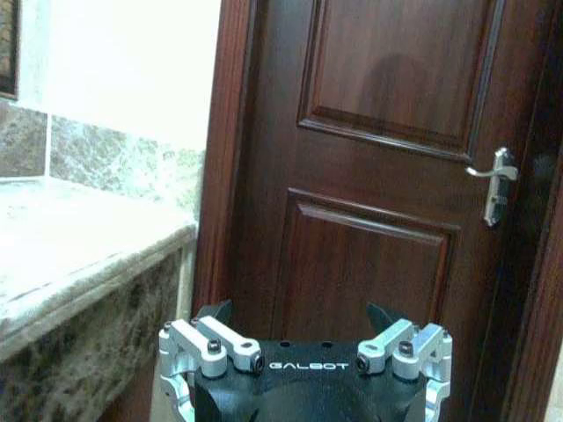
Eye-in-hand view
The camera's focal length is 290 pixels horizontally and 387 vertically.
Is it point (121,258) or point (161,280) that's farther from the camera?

Point (161,280)

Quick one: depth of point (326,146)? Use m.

Approx. 0.747 metres

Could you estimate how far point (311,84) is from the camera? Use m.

Approx. 0.737 metres

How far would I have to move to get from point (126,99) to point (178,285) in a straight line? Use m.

Approx. 0.358 metres

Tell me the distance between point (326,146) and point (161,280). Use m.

Approx. 0.461 metres

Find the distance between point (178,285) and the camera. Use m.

Approx. 0.667 metres

